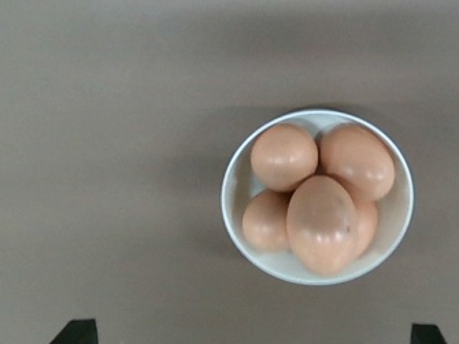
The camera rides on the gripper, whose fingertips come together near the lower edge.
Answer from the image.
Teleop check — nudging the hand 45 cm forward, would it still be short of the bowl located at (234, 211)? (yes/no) No
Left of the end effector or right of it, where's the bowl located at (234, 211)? left
